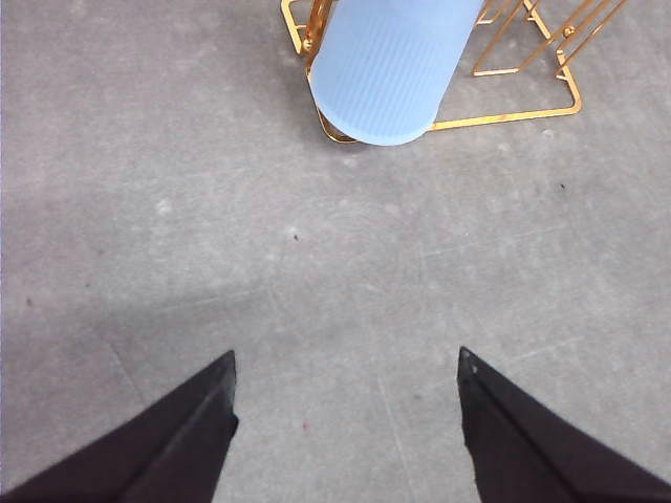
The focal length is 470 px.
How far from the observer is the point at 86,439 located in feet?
0.775

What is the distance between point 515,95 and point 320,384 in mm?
283

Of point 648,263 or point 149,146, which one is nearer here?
point 149,146

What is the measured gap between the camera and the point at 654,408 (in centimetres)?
32.7

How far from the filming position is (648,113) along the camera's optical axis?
430mm

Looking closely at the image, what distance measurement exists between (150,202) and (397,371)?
18.0 cm

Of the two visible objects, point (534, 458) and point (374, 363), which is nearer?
point (534, 458)

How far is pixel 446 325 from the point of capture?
308 millimetres

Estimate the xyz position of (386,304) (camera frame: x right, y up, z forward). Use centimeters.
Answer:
(2.4, -3.4, 30.3)

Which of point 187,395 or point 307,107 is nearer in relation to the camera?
point 187,395

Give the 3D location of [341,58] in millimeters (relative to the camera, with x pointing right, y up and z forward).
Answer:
(-4, 105, 260)

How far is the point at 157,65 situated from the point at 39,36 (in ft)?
0.241

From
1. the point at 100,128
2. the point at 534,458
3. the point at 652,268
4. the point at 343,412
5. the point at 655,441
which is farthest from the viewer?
the point at 652,268

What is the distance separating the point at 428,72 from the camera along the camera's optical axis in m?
0.253

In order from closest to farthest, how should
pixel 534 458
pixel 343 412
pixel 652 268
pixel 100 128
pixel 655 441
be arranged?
pixel 534 458
pixel 343 412
pixel 100 128
pixel 655 441
pixel 652 268

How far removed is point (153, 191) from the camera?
0.947 ft

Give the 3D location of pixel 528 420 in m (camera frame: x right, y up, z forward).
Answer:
(0.034, -0.032, 0.090)

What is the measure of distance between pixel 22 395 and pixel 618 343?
0.365m

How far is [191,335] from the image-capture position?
0.266 metres

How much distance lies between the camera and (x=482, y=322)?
316 mm

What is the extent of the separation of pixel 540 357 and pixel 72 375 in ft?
0.911

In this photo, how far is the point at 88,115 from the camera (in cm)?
29.4

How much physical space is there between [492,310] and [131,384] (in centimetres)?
22.3
